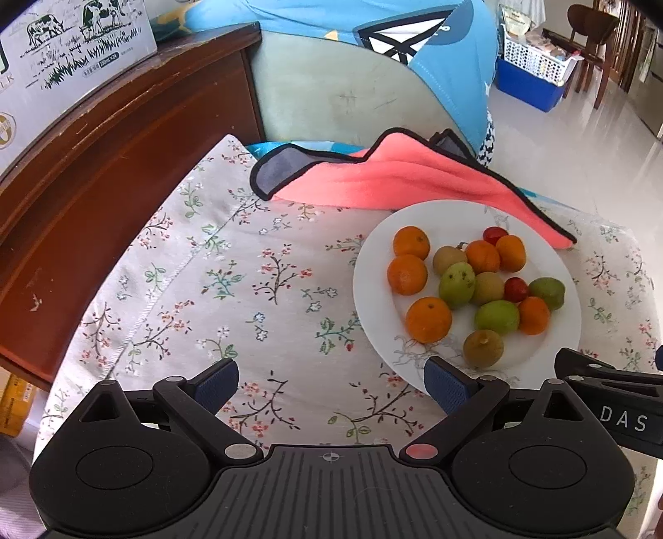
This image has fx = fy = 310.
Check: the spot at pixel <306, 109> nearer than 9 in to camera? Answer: No.
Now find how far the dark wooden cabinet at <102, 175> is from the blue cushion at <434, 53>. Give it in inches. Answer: 14.1
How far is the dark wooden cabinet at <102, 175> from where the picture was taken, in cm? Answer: 21.5
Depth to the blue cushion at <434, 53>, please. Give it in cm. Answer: 25.3
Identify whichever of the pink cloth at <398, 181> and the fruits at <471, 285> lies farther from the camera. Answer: pink cloth
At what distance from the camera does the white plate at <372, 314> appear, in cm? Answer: 23.0
